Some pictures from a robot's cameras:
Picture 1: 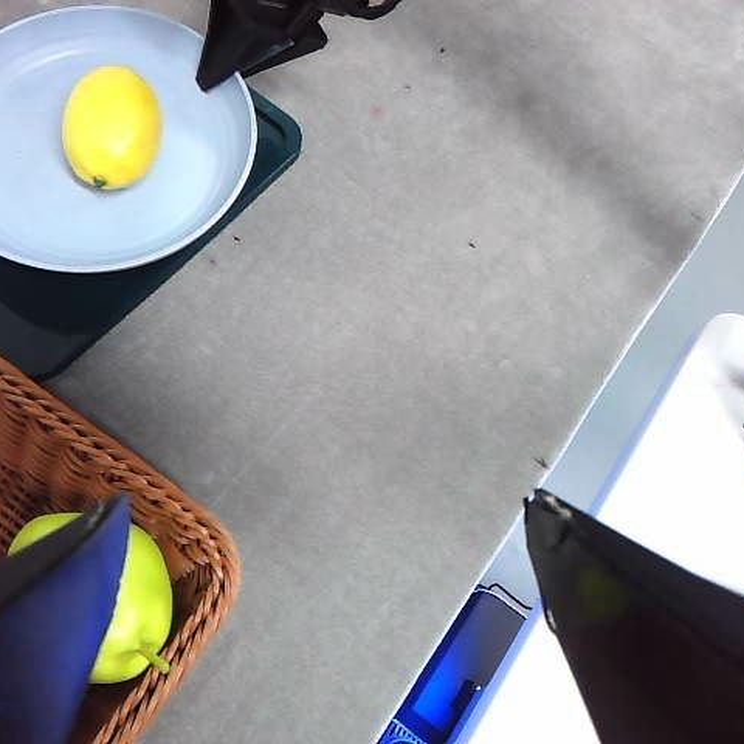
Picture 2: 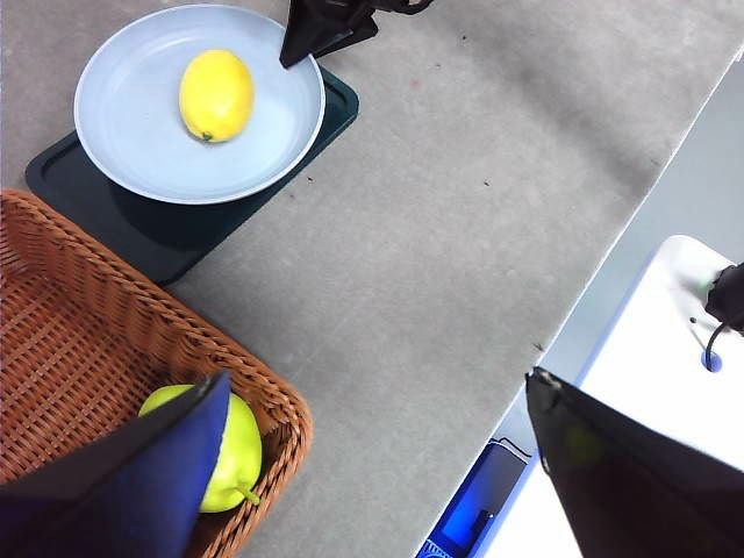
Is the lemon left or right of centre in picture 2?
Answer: Left
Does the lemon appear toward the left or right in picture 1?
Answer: Left
